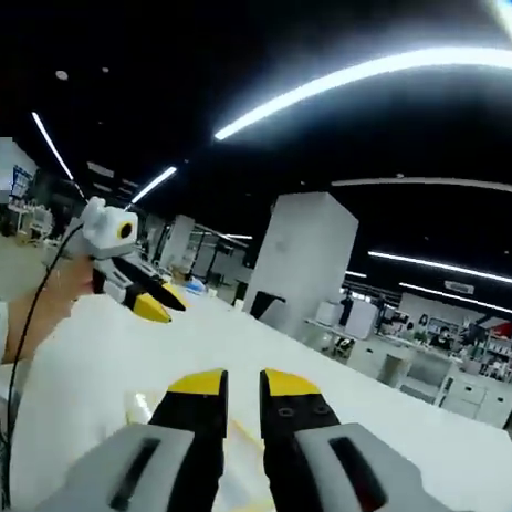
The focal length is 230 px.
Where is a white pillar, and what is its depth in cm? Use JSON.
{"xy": [302, 260], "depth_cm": 327.9}
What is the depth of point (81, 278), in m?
0.282
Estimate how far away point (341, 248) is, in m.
3.562
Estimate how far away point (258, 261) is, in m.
4.001
